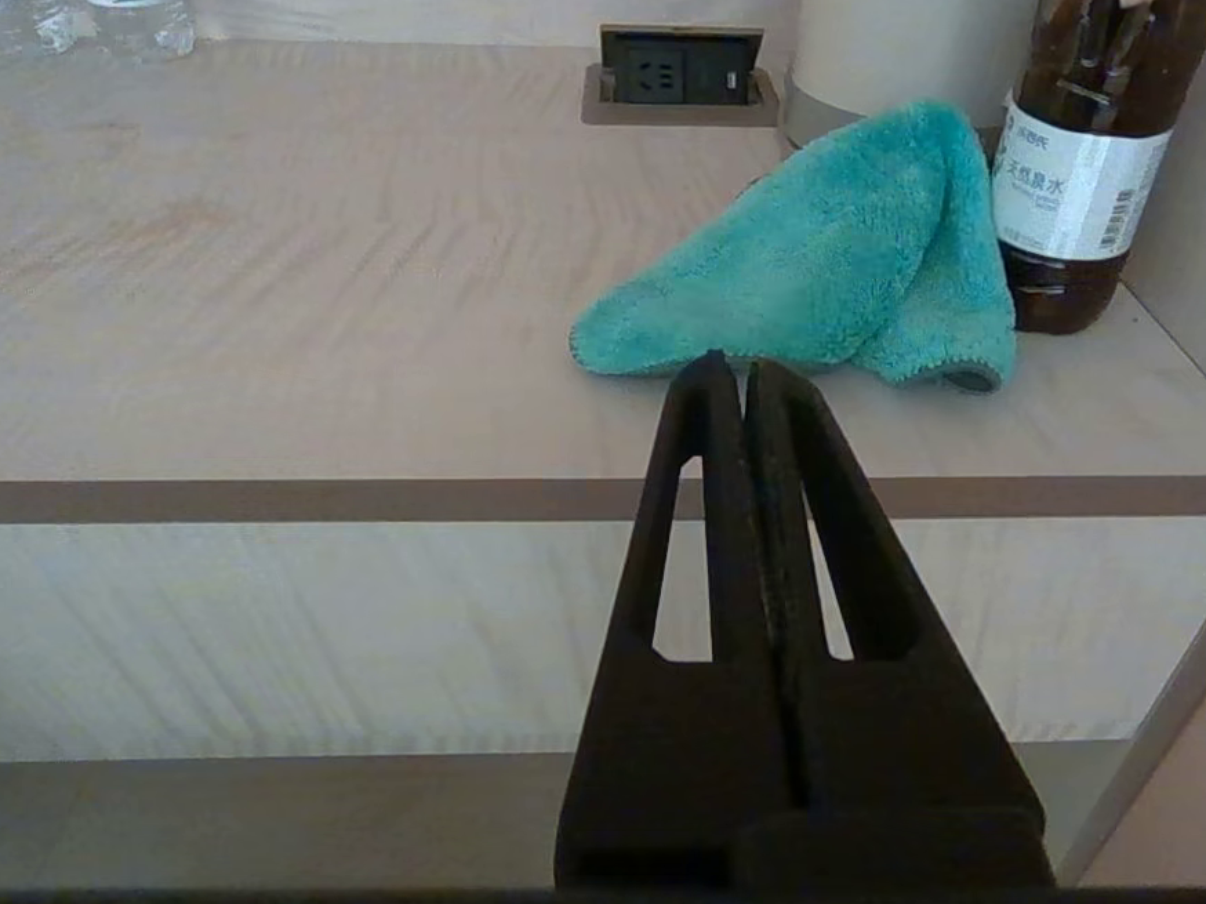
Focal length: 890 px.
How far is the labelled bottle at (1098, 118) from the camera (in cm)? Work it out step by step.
Real size ≈ 5.6 cm
Opposite edges: (1013, 94), (1168, 138)
Size in the image = √((1168 − 1013)² + (138 − 94)²) = 161 px
Distance from the camera = focal length × real size ÷ size in the image = 890 × 5.6 ÷ 161 = 31.0 cm
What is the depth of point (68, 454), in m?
0.307
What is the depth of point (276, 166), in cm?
50.0
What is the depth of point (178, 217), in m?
0.448
